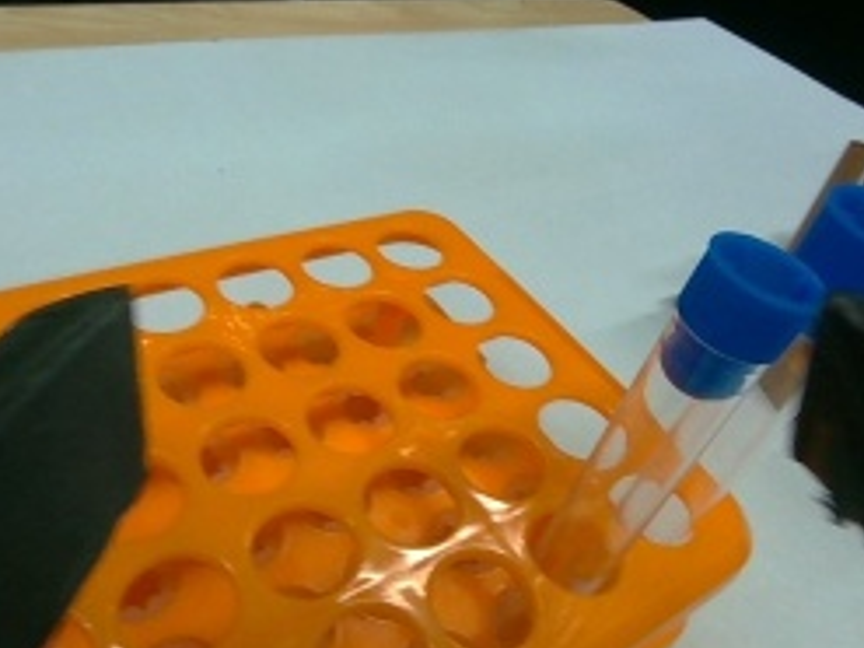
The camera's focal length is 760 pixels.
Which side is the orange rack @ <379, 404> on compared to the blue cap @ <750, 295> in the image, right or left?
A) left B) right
A
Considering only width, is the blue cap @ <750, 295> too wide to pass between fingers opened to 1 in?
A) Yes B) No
B
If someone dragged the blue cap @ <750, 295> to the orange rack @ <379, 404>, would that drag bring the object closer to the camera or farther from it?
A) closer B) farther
B
